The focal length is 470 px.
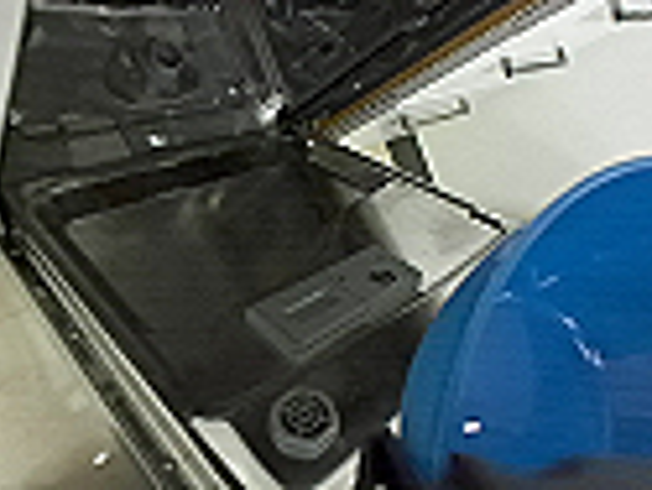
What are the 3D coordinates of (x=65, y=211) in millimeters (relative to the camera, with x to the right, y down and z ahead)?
(-346, -45, 617)

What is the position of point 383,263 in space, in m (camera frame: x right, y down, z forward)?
(0.067, 0.022, 0.561)

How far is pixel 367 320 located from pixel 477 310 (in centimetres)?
35.1

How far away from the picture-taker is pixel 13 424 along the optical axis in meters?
0.766

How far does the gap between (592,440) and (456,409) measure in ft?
0.397

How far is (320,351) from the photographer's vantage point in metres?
0.440

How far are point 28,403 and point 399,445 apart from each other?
0.863 meters

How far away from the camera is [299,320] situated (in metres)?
0.469

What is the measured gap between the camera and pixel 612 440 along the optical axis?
207 millimetres

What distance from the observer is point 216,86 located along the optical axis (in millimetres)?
888

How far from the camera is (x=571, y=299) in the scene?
209 mm

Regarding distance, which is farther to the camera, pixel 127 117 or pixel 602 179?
pixel 127 117

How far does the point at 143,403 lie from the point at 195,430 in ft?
0.214

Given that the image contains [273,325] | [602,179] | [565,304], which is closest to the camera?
[602,179]

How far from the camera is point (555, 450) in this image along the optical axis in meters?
0.200

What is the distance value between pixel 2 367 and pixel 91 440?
196 millimetres

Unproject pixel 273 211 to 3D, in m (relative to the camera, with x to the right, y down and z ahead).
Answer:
(-0.078, -0.050, 0.699)

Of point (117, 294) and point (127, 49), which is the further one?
point (127, 49)

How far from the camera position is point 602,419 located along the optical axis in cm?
21.0

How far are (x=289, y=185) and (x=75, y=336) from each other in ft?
1.337

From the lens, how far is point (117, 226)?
24.23 inches

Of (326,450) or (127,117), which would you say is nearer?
(326,450)

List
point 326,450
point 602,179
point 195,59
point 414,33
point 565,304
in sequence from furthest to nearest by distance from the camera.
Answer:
point 195,59
point 414,33
point 326,450
point 565,304
point 602,179
